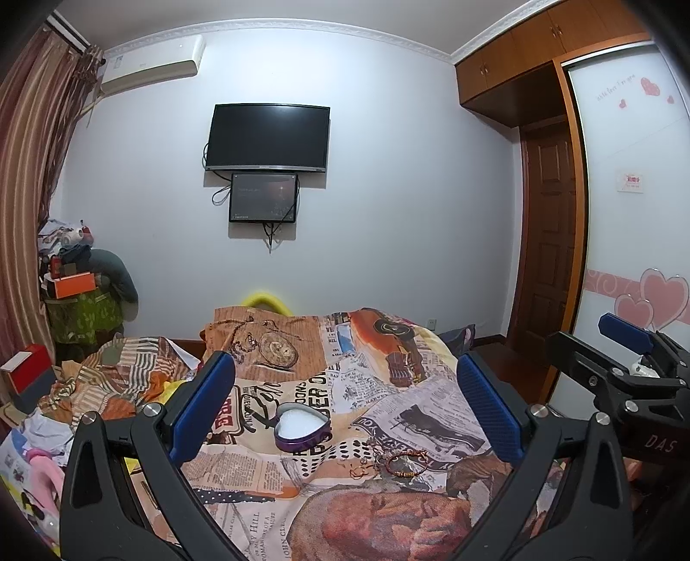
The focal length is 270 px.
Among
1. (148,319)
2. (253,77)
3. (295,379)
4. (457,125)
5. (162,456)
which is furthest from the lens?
(457,125)

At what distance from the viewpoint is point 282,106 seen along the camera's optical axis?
1.336m

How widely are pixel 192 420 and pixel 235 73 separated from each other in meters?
1.955

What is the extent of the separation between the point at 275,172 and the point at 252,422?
136.4cm

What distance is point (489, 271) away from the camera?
2000 mm

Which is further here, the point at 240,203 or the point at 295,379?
the point at 240,203

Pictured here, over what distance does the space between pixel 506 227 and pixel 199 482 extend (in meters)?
2.467

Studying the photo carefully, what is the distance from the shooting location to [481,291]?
201.3cm

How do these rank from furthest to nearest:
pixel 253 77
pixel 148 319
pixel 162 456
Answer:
pixel 148 319, pixel 253 77, pixel 162 456

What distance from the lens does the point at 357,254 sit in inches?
66.55

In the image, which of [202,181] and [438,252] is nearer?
[202,181]

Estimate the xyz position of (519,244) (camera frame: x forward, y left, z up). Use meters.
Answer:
(1.945, -1.518, 0.295)

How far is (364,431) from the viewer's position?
381 millimetres

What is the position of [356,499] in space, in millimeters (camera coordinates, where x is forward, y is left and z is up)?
(235, -13, -265)

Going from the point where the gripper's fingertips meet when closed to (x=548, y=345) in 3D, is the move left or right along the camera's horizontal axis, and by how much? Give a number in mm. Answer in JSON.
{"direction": "right", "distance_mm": 110}

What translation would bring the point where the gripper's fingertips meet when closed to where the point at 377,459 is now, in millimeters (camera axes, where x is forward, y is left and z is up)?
(188, -47, -229)

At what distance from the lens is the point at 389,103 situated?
154.0 centimetres

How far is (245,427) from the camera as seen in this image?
39.9 centimetres

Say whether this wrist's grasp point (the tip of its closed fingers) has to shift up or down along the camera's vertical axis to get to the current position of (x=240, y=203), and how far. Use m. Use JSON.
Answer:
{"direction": "up", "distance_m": 0.459}

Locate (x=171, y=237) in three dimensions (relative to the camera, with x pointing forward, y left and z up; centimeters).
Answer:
(137.3, 107.6, 24.9)

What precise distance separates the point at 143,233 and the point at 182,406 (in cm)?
177.9

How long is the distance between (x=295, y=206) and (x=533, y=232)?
188.4 cm

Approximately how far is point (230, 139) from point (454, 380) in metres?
1.599

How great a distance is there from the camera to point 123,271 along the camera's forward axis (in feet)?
3.883

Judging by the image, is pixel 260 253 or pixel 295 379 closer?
pixel 295 379

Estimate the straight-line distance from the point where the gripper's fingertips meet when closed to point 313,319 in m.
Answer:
0.967

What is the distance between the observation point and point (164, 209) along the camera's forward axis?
1.327 meters
